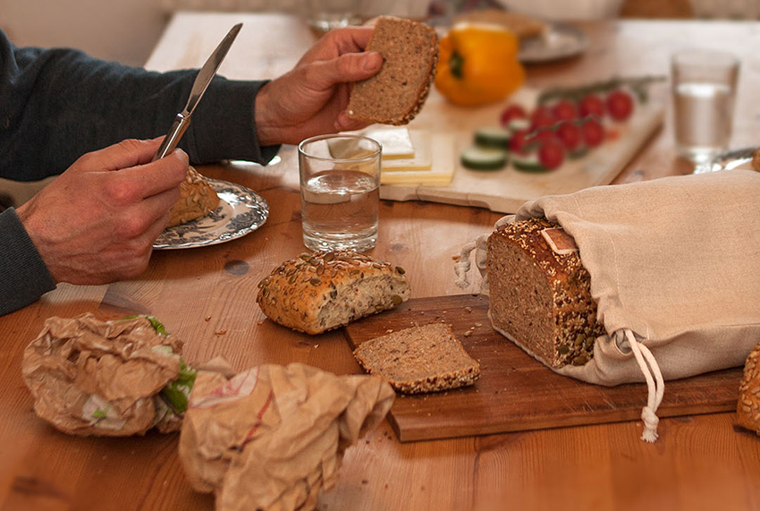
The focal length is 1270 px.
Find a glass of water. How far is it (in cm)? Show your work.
Location: (340, 191)
Edges: (339, 133), (340, 249)
Size in pixels = √((340 - 339)² + (249 - 133)²) = 116 px
Actual size ≈ 10.5 cm
Distance = focal length · actual size / size in pixels = 1270 · 10.5 / 116 = 115.0 cm
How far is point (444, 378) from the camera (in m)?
0.937
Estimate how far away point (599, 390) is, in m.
0.945
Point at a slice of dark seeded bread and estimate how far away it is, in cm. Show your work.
Location: (419, 359)
Edges: (353, 353), (479, 365)
Size in pixels = √((479 - 353)² + (365 - 353)²) = 127 px
Actual size ≈ 9.6 cm
Distance = focal length · actual size / size in pixels = 1270 · 9.6 / 127 = 96.0 cm
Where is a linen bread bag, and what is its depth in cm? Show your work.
Location: (656, 277)
Edges: (458, 283), (758, 269)
Size in pixels = √((758 - 458)² + (283 - 269)²) = 300 px
Actual size ≈ 22.7 cm
Distance = focal length · actual size / size in pixels = 1270 · 22.7 / 300 = 96.1 cm
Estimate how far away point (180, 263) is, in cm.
115.2
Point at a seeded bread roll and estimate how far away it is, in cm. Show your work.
Location: (330, 289)
Edges: (257, 298), (407, 282)
Size in pixels = √((407 - 257)² + (298 - 282)²) = 151 px
Actual size ≈ 12.3 cm
Distance = focal length · actual size / size in pixels = 1270 · 12.3 / 151 = 103.5 cm
